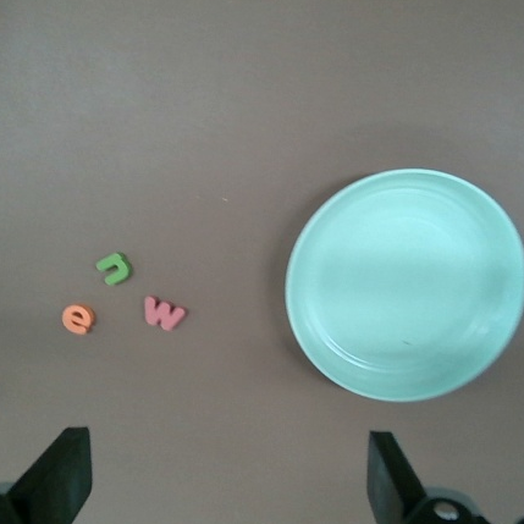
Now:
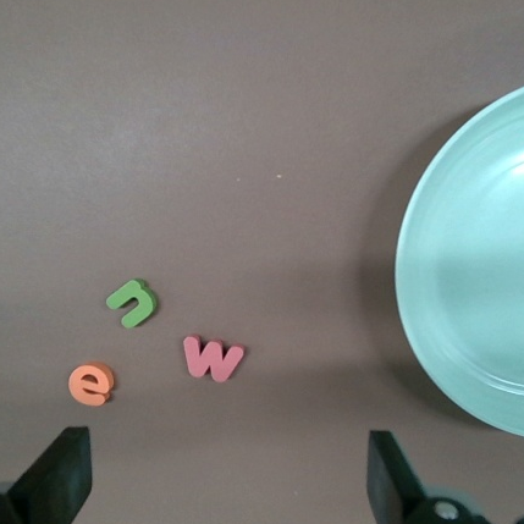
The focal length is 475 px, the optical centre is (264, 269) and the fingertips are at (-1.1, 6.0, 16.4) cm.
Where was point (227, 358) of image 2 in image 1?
[173, 314]
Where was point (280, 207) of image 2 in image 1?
[223, 219]
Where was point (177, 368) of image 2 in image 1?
[138, 316]
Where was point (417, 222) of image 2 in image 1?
[307, 244]
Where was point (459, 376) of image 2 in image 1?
[322, 349]
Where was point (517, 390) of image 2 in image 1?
[360, 364]
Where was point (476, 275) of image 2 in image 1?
[343, 283]
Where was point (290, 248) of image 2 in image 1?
[225, 248]
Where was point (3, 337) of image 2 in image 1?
[19, 277]
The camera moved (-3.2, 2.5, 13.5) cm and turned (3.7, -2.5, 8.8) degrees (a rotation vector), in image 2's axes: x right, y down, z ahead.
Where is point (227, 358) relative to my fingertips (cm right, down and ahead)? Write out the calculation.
In image 1: (173, 314)
Lens distortion: small, but the point shifts too little to triangulate reliably
Depth by eye ≈ 28.4 cm
Right of the camera = (x - centre x) · depth / focal length = (227 - 264) · 28.4 / 475 = -2.2 cm
Down from the camera = (y - centre y) · depth / focal length = (358 - 269) · 28.4 / 475 = 5.3 cm
From the fingertips = (right, down, depth) - fingertips = (-2.2, 5.3, 28.4) - (-1.1, 6.0, 16.4) = (-1.1, -0.7, 12.0) cm
Between the fingers? no
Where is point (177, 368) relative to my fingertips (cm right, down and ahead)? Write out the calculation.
In image 1: (138, 316)
Lens distortion: small
Corrected for the turn = (138, 316) rotated by (-3.7, 2.5, -8.8) degrees = (170, 364)
Parallax in x = 170 - 177 = -7 px, too small to triangulate
Depth by eye ≈ 29.3 cm
Right of the camera = (x - centre x) · depth / focal length = (177 - 264) · 29.3 / 475 = -5.4 cm
Down from the camera = (y - centre y) · depth / focal length = (368 - 269) · 29.3 / 475 = 6.1 cm
From the fingertips = (right, down, depth) - fingertips = (-5.4, 6.1, 29.3) - (-1.1, 6.0, 16.4) = (-4.3, 0.1, 12.9) cm
Between the fingers? no
